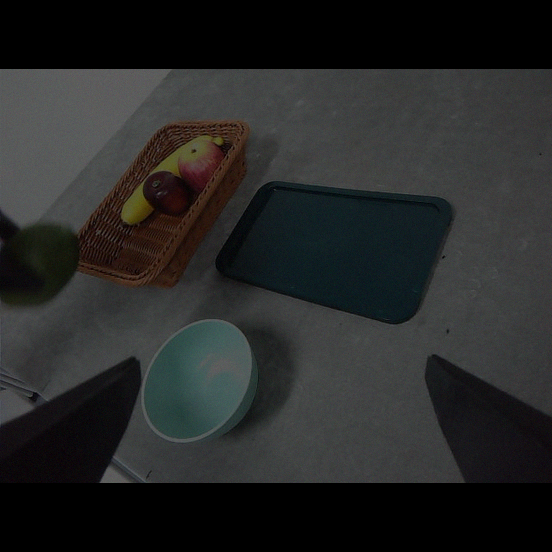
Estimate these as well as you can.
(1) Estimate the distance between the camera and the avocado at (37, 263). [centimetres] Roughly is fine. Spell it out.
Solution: twenty-eight centimetres
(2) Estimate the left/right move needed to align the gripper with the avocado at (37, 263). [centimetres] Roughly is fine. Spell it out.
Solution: eighteen centimetres to the left
